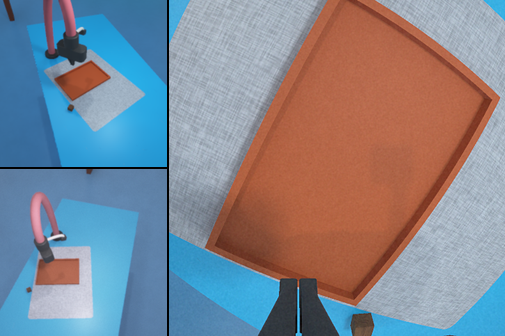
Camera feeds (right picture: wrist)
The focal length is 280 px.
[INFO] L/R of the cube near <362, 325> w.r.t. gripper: right
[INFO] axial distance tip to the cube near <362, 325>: 9.3 centimeters
